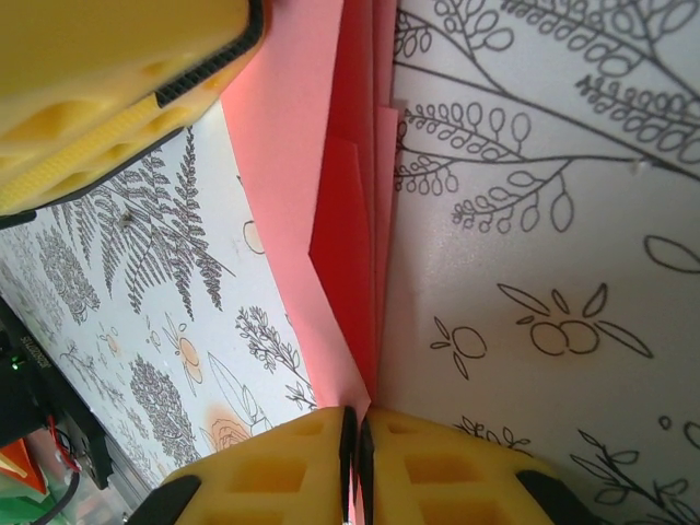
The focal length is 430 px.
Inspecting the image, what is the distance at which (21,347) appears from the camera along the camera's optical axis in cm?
33.9

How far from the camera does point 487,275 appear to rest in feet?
0.204

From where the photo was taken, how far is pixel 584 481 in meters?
0.063

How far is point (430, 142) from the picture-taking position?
0.200 ft

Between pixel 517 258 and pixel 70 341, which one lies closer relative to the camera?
pixel 517 258

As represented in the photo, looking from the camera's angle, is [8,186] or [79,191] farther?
[79,191]

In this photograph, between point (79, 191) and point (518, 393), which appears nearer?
point (518, 393)

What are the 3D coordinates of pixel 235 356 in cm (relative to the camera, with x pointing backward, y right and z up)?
(-12.2, -3.4, -2.7)

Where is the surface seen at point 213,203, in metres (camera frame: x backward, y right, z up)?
(-0.103, -0.034, 0.014)

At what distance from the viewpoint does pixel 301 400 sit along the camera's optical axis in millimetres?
107

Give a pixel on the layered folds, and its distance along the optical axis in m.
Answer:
(350, 241), 0.073 m

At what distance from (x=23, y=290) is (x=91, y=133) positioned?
0.303 m

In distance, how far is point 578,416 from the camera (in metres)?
0.061

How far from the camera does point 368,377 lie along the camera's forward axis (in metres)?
0.083

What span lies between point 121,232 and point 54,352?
220mm

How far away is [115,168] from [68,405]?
0.279m

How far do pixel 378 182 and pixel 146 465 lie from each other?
24.4 cm

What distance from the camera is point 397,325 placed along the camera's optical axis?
77 millimetres
